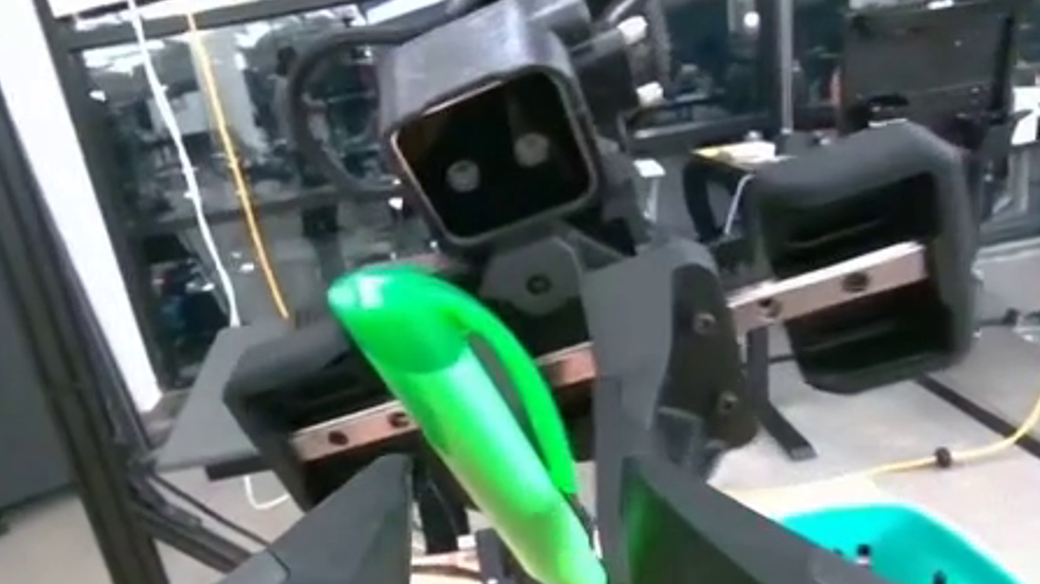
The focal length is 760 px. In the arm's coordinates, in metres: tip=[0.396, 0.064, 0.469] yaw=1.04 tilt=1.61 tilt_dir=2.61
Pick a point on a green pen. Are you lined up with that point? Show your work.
Green pen: pixel (410, 317)
Going straight down, the gripper lands at: (525, 482)
Error right in the image ≈ -0.011 m
Error up in the image ≈ -0.007 m (as if seen from straight overhead; perspective puts the point's pixel above the landing spot)
Image right, in the arm's axes = (cos(yaw), sin(yaw)) = (cos(1.04), sin(1.04)) = (0.506, 0.862)
Image up, in the arm's axes = (-sin(yaw), cos(yaw)) = (-0.862, 0.506)
Move = error right × image right + error up × image up = -0.011 × (0.506, 0.862) + (-0.007) × (-0.862, 0.506) = (0.000, -0.013) m
Goal = tip + move = (0.396, 0.064) + (0.000, -0.013) = (0.396, 0.051) m
Length of the move = √(0.000² + (-0.013)²) = 0.013 m
Lined up (within 0.02 m)? 0.013 < 0.02, so yes
